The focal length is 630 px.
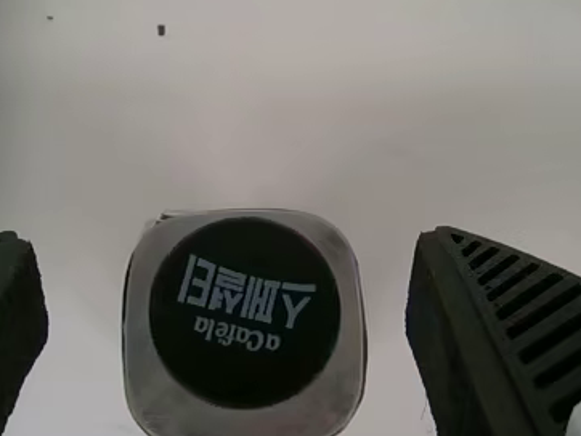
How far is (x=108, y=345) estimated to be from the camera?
283 mm

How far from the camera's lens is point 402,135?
31.6 cm

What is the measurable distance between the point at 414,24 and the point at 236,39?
95mm

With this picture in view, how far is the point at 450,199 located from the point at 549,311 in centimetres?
21.8

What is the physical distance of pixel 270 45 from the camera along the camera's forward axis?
1.059 ft

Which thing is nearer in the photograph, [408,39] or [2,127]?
[2,127]

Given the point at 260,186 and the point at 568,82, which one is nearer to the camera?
the point at 260,186

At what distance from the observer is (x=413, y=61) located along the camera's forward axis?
32.6cm

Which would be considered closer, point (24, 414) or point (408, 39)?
point (24, 414)

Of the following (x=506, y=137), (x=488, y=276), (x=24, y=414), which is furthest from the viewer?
(x=506, y=137)

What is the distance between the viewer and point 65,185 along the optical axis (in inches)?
11.75

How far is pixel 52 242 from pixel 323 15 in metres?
0.18

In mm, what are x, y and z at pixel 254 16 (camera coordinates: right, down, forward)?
(-19, -106, 326)

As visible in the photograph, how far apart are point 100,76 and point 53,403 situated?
15.9 cm

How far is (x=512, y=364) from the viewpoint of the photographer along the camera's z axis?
85 mm

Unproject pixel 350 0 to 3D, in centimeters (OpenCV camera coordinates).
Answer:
(3.2, -11.7, 33.2)

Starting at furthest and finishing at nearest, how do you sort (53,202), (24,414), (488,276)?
(53,202), (24,414), (488,276)

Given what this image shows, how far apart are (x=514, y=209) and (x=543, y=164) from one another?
0.096ft

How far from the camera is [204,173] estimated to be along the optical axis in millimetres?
304

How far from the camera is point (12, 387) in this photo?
0.344 feet

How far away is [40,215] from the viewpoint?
29.4 cm

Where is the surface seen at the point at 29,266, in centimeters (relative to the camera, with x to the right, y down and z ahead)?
(-4.8, 0.9, 11.3)
